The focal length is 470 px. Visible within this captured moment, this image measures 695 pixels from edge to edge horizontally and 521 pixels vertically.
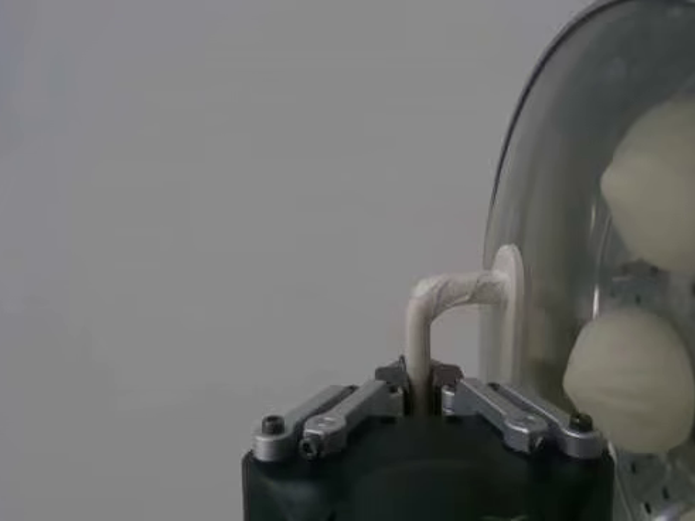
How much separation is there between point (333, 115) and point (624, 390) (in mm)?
428

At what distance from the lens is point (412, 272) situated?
53.9 cm

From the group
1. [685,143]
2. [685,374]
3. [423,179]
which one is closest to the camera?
[685,143]

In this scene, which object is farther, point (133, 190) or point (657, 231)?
point (133, 190)

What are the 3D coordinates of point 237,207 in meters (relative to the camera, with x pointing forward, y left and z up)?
(0.553, 0.126, 0.061)

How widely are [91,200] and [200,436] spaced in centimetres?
30.1

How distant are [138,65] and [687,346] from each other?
0.604m

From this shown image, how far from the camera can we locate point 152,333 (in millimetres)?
554

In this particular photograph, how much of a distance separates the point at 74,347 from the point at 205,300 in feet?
0.533

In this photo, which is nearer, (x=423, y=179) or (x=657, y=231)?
(x=657, y=231)

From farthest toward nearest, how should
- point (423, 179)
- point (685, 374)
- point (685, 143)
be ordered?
1. point (423, 179)
2. point (685, 374)
3. point (685, 143)

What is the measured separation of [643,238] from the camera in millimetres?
204

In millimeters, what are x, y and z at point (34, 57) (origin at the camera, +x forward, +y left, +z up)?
(576, 363, 236)

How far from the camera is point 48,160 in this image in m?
0.572

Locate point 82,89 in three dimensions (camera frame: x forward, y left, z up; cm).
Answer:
(57.1, 30.7, 19.8)

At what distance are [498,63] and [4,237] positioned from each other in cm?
61.0

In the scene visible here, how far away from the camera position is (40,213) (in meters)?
0.571

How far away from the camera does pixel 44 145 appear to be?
0.573 m

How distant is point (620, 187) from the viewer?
0.663 feet

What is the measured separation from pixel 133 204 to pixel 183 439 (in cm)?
27.7

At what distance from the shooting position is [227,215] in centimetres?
55.4

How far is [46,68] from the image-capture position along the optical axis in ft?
1.887

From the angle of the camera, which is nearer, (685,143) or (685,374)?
(685,143)
